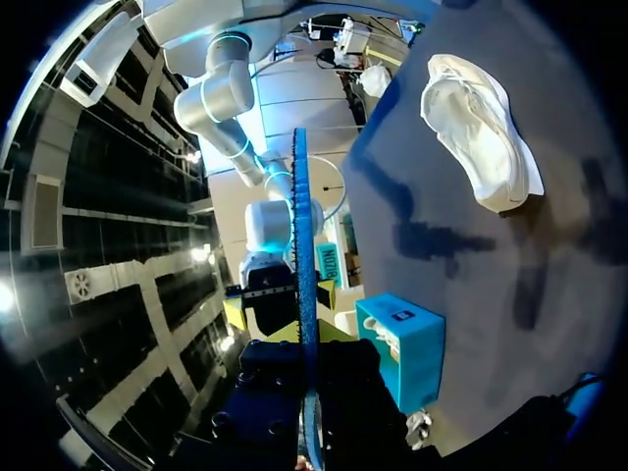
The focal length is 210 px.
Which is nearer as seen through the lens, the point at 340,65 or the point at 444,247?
the point at 444,247

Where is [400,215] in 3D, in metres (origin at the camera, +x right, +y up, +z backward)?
(0.266, 0.075, -0.583)

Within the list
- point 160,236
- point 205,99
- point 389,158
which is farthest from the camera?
point 160,236

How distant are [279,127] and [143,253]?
172.84 inches

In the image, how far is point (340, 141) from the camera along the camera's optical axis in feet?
7.15

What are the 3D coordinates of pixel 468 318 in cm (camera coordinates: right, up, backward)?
(33.4, -16.7, -32.8)

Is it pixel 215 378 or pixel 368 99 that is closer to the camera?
pixel 368 99

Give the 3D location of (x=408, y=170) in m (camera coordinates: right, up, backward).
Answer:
(0.257, 0.187, -0.489)

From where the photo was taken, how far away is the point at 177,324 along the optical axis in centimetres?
451.1

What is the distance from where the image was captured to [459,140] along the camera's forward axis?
21.7cm

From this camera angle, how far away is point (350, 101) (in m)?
2.17

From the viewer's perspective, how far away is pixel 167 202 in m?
4.78

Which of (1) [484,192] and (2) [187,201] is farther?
(2) [187,201]

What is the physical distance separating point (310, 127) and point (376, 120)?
1.84 metres

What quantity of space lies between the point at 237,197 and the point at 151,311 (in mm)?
4148

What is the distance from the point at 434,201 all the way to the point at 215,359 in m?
7.74

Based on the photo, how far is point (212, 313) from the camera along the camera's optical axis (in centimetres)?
623.9

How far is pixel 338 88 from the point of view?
2.14 metres

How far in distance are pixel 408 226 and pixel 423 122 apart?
0.29 m

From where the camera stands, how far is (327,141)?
2.16 m

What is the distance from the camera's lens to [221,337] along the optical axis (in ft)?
21.07

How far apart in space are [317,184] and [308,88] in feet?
4.30

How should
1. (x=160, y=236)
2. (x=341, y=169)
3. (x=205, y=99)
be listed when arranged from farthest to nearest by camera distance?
(x=160, y=236) → (x=341, y=169) → (x=205, y=99)
